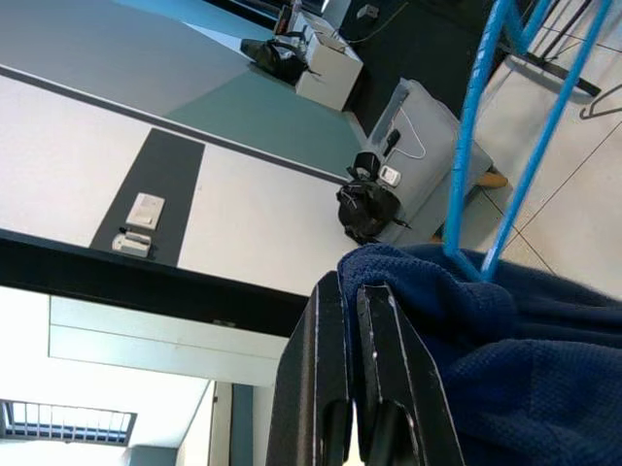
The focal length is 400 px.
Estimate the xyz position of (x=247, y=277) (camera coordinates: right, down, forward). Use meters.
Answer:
(-0.176, 0.126, 1.053)

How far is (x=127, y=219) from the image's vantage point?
41.47 inches

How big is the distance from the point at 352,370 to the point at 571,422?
0.049 m

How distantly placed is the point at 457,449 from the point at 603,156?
1.196 m

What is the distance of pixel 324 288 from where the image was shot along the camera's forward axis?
3.54 inches

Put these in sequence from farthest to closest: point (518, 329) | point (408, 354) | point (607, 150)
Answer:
1. point (607, 150)
2. point (518, 329)
3. point (408, 354)

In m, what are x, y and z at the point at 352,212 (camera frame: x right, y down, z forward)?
(0.124, -0.058, 1.246)

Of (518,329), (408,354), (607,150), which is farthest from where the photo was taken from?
(607,150)

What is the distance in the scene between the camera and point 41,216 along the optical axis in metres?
0.963

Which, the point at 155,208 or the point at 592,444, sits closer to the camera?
the point at 592,444

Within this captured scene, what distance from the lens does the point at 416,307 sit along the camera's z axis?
94 mm

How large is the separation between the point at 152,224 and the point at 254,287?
13.00 inches

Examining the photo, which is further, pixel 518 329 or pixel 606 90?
pixel 606 90

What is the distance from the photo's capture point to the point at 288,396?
70mm

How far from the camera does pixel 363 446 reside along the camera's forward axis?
0.217ft

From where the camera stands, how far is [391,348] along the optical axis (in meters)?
0.073

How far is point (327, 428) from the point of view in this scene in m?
0.063

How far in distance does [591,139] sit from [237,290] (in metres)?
1.011

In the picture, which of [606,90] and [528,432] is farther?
[606,90]

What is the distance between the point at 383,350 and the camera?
0.073m

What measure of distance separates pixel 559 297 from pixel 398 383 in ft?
0.287

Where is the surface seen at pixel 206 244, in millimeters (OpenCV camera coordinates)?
(-295, 39, 1090)

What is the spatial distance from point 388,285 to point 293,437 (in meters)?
0.040
